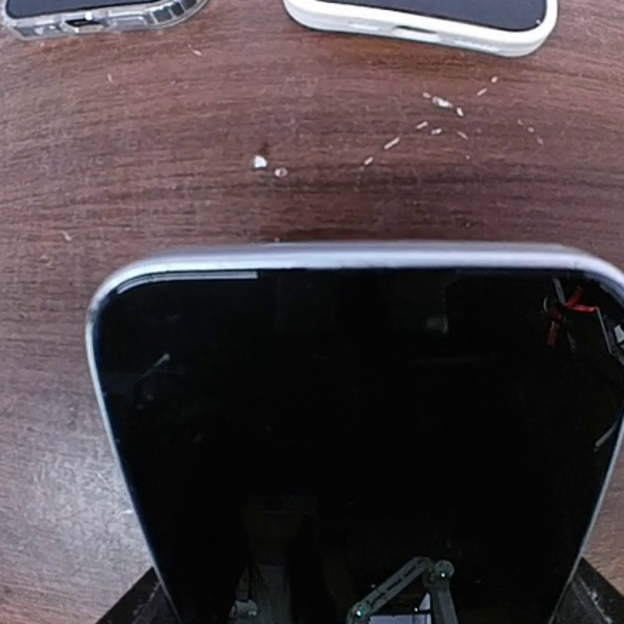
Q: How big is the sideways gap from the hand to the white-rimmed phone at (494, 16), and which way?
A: 0.033 metres right.
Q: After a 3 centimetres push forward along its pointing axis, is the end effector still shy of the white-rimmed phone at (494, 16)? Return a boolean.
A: True
